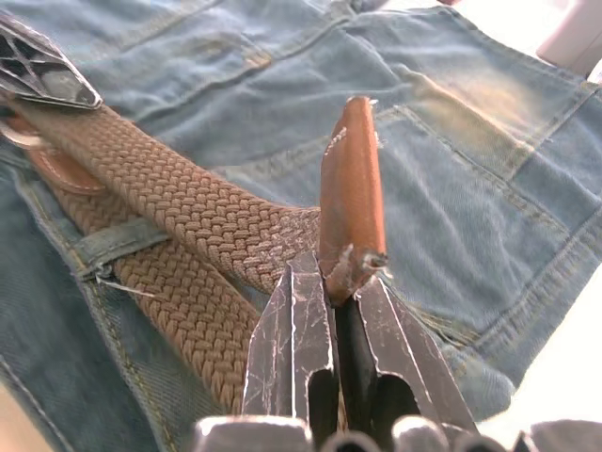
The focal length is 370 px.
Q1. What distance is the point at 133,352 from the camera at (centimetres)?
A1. 13 centimetres or so.

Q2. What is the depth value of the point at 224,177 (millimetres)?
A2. The point at 224,177 sits about 187 millimetres away.

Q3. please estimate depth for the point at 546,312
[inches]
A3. About 7 inches.

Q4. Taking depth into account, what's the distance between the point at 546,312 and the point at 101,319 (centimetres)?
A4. Estimated: 21 centimetres.

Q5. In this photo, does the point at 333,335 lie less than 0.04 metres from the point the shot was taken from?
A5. No

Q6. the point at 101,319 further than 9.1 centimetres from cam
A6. Yes

